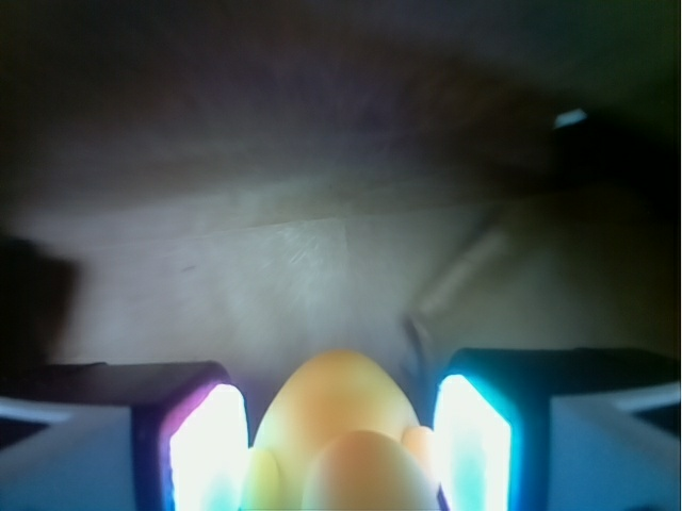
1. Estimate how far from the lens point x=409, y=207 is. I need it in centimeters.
approximately 10.6 cm
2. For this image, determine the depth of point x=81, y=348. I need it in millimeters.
approximately 96 mm
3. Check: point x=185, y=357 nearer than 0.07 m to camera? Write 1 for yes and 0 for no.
0
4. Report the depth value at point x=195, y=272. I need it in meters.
approximately 0.101 m
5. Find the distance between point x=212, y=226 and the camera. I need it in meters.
approximately 0.103 m
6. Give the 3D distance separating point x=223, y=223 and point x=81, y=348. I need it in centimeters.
approximately 5.4 cm
